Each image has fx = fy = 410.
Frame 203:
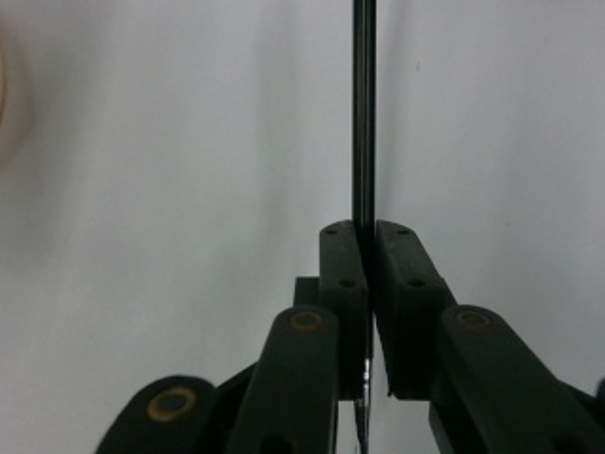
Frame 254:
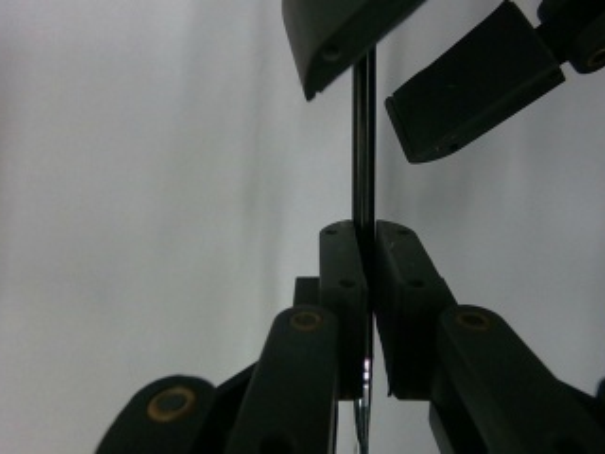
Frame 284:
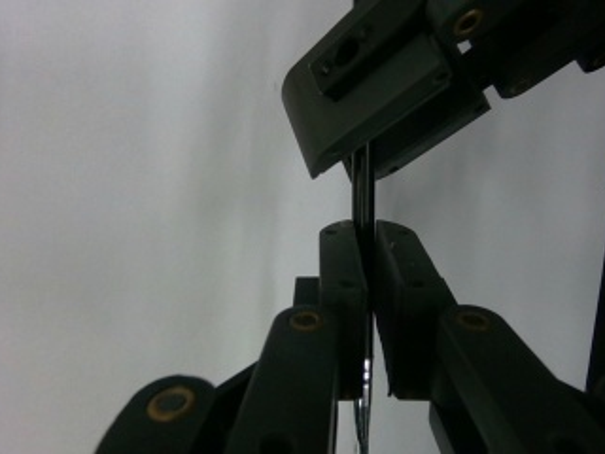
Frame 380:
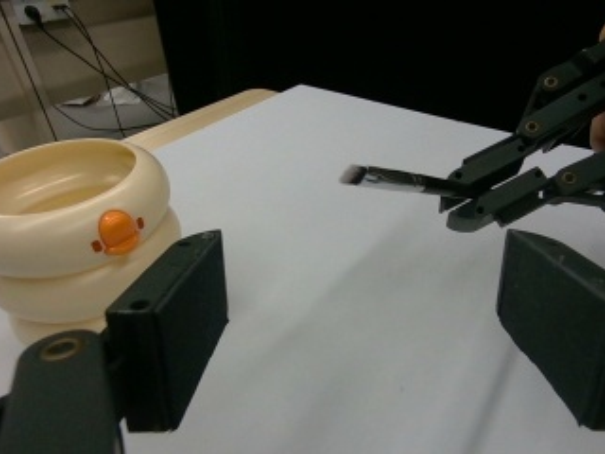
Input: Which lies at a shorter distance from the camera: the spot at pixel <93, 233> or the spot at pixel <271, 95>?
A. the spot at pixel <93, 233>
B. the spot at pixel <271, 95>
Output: A
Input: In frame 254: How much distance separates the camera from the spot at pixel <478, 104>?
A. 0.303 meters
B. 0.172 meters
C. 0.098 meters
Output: C
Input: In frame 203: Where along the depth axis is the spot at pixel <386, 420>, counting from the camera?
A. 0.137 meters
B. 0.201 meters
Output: A
